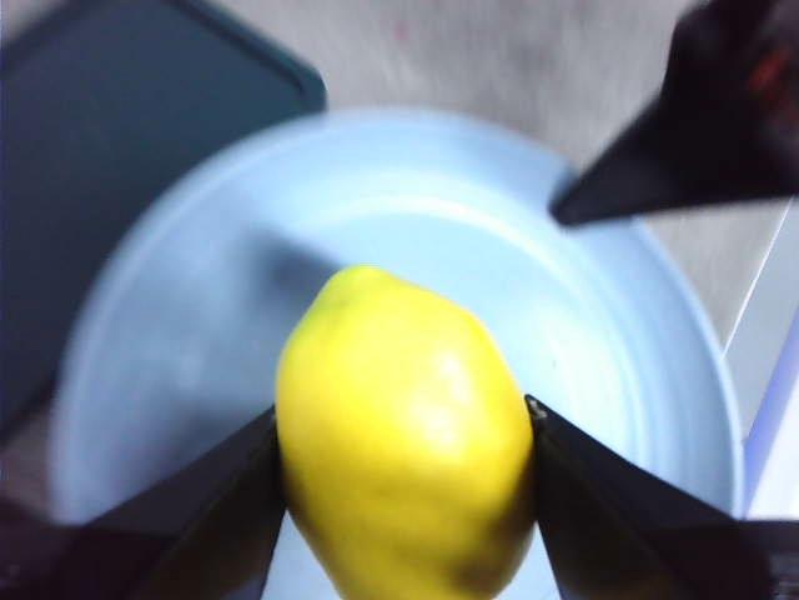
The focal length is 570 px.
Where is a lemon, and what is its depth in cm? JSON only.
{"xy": [401, 431], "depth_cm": 9.6}
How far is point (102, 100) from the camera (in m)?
0.309
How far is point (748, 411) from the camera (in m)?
0.288
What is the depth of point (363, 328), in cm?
10.5
